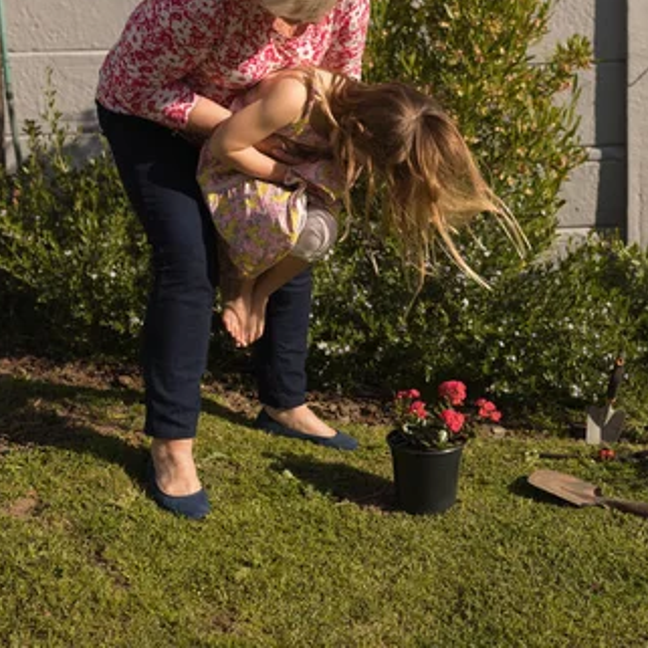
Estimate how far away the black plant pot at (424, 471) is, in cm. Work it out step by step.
Edge pixels: (407, 436), (407, 513)
Actual size across the view ≈ 24.2 cm
Size in the image = 513 − 436 = 77 px
Focal length ≈ 1020 px
Distance from the camera = focal length × actual size ÷ size in the image = 1020 × 24.2 ÷ 77 = 320.6 cm
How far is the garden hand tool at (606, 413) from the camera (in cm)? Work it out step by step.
Edge pixels: (616, 358), (611, 443)
Actual size across the view ≈ 32.8 cm
Size in the image = √((616 − 611)² + (443 − 358)²) = 85 px
Distance from the camera = focal length × actual size ÷ size in the image = 1020 × 32.8 ÷ 85 = 393.6 cm
